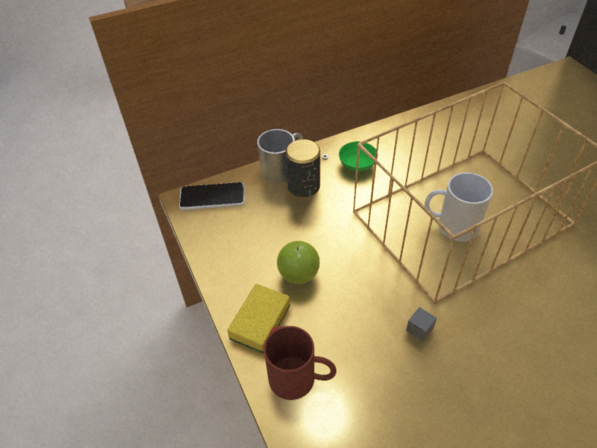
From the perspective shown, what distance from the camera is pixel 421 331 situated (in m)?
0.941

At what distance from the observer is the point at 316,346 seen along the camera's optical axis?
3.149 ft

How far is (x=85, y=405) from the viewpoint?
1.697 metres

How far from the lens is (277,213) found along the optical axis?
1.170 metres

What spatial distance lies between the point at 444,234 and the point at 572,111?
55.8 centimetres

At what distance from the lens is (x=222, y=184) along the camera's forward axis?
122.1 cm

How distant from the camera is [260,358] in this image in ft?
3.109

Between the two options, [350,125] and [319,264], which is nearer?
[319,264]

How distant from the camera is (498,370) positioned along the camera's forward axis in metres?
0.920

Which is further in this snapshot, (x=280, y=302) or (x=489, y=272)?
(x=489, y=272)

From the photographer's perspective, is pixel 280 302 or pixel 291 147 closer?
pixel 280 302

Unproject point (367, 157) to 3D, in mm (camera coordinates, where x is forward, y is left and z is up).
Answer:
(1271, -162, 155)

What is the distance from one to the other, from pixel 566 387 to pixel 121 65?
3.562 feet

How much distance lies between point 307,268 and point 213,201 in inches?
12.02

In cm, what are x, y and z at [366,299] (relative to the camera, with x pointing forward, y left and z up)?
(102.2, -12.7, -14.1)

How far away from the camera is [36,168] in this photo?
2.428 metres

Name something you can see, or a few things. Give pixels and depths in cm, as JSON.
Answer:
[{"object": "bowl", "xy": [350, 156], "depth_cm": 127.7}, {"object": "phone", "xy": [212, 196], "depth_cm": 119.9}, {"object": "mug", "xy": [460, 210], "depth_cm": 104.3}]

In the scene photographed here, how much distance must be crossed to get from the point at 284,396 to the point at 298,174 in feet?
1.521
